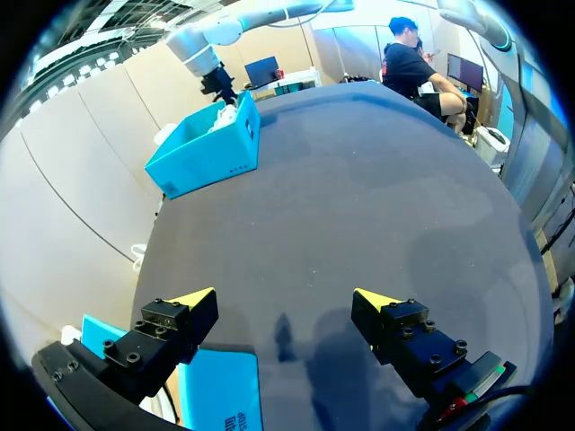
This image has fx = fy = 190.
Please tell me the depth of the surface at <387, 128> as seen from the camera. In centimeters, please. Maybe 45.1 cm.
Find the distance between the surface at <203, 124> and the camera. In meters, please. Maybe 0.674 m.
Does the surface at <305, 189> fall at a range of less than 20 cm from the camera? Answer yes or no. no
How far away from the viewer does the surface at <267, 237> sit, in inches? The surface at <267, 237> sits about 13.2 in away.
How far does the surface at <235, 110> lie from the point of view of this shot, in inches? 20.7 in, roughly.
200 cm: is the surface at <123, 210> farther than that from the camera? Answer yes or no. no
